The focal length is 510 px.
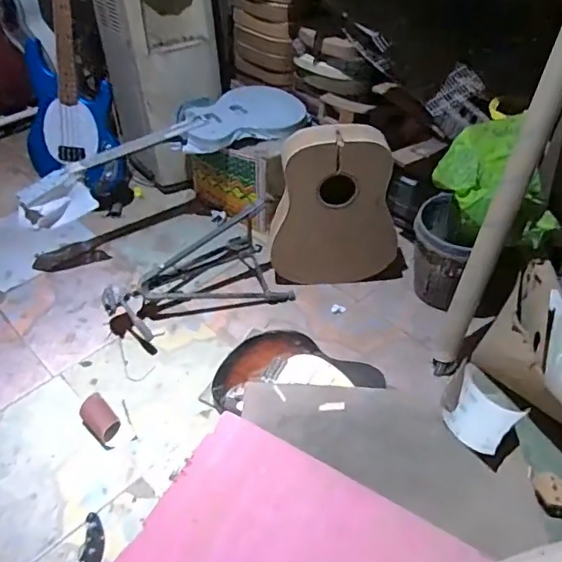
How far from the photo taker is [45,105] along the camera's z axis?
1.750 metres

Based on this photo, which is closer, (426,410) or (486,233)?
(426,410)

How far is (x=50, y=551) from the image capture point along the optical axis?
1.070 metres

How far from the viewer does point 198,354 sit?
4.698 feet

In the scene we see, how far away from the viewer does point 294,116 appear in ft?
5.600

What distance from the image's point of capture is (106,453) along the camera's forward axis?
122.8 centimetres

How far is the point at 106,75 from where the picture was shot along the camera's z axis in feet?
5.587

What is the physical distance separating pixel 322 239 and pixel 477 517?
35.78 inches

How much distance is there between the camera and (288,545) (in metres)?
0.715

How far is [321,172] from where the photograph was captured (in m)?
1.359

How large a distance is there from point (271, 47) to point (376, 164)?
0.760 metres

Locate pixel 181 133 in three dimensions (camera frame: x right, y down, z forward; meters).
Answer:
(-0.315, -0.468, 1.613)

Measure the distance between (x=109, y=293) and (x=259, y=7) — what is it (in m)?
1.139

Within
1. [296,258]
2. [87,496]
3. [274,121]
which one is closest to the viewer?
[87,496]

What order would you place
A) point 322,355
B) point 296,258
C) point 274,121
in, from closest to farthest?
point 322,355 → point 296,258 → point 274,121

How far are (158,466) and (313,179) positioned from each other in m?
0.829

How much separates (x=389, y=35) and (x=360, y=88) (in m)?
0.175

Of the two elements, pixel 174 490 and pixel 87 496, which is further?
pixel 87 496

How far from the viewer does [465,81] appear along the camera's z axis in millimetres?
1484

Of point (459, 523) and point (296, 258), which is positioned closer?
point (459, 523)

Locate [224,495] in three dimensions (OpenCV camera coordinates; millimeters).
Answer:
(-84, 317, 751)

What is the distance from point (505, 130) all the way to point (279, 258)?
70.7cm

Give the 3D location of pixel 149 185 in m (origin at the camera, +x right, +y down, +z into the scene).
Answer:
(-0.497, -0.363, 1.928)
